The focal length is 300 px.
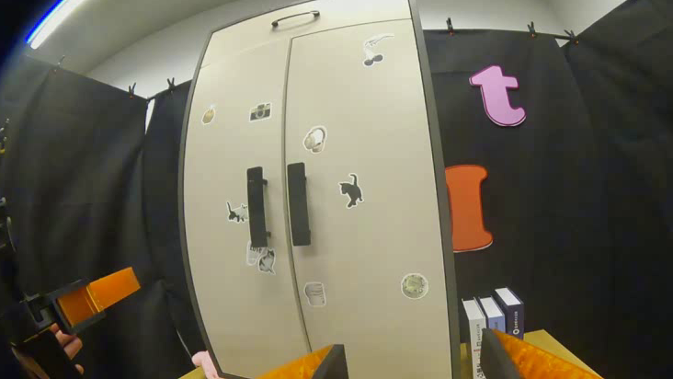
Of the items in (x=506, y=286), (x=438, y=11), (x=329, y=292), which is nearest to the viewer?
(x=329, y=292)

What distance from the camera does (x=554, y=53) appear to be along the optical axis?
2.833 ft

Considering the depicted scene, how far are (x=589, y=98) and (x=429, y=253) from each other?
41.63 inches

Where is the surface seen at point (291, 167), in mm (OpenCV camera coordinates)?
(-76, -42, 488)

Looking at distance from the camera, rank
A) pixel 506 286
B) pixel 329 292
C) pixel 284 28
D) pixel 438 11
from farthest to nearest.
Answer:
pixel 438 11, pixel 506 286, pixel 284 28, pixel 329 292

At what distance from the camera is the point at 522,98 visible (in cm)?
88.2

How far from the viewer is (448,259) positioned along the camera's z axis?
416 millimetres

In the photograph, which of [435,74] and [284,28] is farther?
[435,74]

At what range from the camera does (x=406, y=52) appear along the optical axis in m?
0.482

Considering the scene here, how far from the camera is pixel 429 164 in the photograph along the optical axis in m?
0.443

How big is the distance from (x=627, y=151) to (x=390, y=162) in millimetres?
924

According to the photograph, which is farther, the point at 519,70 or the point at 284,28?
the point at 519,70

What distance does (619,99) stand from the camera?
0.635 metres

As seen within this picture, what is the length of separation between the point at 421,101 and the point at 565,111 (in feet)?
2.685

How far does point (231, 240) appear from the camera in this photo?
0.526m

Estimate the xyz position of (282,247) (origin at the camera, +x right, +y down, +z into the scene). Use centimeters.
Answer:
(-9.6, 11.1, 49.0)

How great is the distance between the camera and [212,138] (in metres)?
0.574

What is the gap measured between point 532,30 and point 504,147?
0.716 meters

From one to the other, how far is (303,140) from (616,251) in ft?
3.685

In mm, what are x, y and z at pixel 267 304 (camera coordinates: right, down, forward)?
(-137, 233, 489)

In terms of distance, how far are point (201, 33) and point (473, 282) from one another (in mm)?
2051

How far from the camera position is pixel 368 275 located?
442 mm
